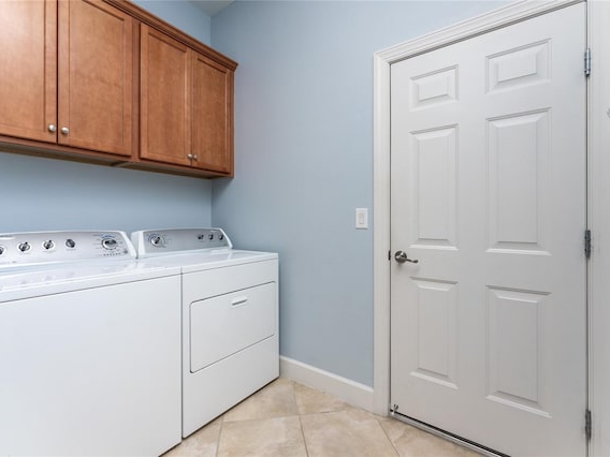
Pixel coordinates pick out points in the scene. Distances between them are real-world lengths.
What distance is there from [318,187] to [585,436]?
1664 millimetres

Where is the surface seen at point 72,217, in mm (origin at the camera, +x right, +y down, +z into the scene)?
(-1361, -66, 1792)

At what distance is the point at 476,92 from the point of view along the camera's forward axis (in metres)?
1.43

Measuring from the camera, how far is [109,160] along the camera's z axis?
180 cm

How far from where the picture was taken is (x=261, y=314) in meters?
1.94

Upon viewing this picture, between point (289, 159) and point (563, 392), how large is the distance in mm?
1826

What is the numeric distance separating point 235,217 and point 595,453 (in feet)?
7.43

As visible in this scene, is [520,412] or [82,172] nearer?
[520,412]

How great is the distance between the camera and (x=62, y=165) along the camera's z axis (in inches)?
68.9

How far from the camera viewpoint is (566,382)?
1249 mm

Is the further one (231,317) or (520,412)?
(231,317)

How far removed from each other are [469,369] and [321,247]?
3.29 feet

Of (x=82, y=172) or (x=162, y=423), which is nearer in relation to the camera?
(x=162, y=423)

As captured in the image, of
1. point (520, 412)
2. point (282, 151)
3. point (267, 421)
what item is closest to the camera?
point (520, 412)

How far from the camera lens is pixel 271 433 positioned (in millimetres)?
1539

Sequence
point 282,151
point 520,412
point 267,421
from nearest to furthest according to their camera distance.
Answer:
point 520,412 → point 267,421 → point 282,151

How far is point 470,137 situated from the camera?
4.74 ft

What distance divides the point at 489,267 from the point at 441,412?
776 mm

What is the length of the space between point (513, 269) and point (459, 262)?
0.22 m

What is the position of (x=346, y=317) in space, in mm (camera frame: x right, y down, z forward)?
(249, 535, 1847)

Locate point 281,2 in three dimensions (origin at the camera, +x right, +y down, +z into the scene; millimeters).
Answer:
(-159, -1554, 2106)

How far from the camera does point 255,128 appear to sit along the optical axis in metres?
2.25

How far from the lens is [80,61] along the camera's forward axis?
1.51m
